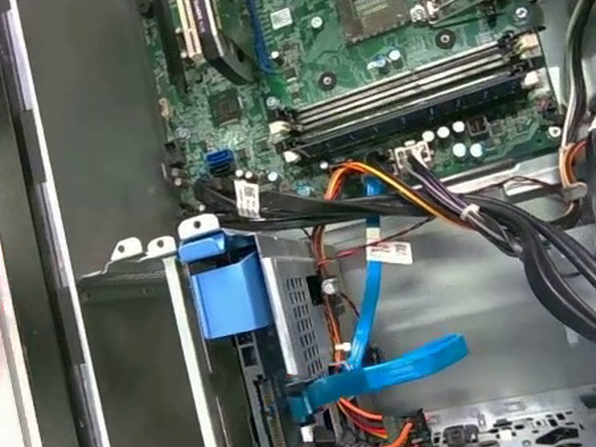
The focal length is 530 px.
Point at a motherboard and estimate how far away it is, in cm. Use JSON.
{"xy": [304, 56], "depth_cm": 34.1}
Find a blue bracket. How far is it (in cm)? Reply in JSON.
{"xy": [436, 356], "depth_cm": 17.2}
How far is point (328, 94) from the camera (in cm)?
33.6
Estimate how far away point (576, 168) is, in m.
0.276
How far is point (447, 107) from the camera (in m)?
0.293
